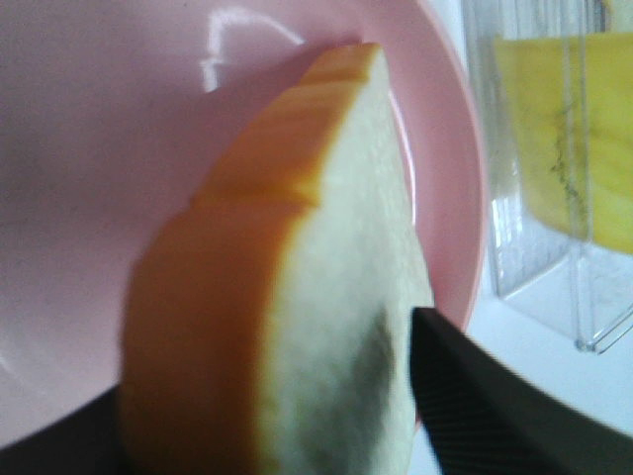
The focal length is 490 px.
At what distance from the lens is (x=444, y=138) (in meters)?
0.176

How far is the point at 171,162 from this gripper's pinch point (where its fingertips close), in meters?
0.065

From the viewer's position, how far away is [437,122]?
0.571 ft

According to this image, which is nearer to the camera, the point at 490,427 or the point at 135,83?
the point at 490,427

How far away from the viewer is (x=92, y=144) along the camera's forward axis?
0.128 m

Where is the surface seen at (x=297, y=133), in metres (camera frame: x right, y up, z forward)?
(-0.003, 0.015, 0.089)

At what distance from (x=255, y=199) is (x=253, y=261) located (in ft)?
0.046

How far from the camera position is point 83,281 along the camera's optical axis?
0.134 metres

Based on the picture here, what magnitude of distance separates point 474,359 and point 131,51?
0.363ft

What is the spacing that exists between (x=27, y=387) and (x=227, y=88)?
0.099 m

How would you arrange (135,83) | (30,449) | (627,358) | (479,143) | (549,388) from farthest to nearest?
1. (627,358)
2. (549,388)
3. (479,143)
4. (135,83)
5. (30,449)

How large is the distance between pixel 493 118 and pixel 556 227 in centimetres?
5.3

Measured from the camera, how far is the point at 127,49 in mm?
128

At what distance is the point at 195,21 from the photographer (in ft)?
0.445

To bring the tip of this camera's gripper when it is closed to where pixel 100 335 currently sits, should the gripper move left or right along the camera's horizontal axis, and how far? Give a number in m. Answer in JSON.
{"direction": "left", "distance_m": 0.061}

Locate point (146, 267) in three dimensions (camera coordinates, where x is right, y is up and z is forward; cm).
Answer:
(-2.2, -0.7, 6.3)

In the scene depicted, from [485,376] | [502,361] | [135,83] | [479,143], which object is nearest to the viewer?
[485,376]

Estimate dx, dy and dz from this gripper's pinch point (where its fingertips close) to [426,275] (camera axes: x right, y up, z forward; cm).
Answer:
(4.4, 0.8, 7.1)

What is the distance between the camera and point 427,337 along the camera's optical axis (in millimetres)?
104

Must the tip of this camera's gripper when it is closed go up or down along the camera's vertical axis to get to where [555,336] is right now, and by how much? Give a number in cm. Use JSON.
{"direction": "down", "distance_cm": 4.0}

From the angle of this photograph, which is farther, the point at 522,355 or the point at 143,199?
the point at 522,355

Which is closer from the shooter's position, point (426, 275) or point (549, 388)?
point (426, 275)

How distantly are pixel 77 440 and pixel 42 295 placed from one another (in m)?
0.074

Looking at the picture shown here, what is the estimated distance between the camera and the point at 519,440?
66 mm

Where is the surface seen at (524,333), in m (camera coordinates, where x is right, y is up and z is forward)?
(0.116, -0.065, 0.271)

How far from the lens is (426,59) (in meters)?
0.160

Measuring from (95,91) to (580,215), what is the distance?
6.72 inches
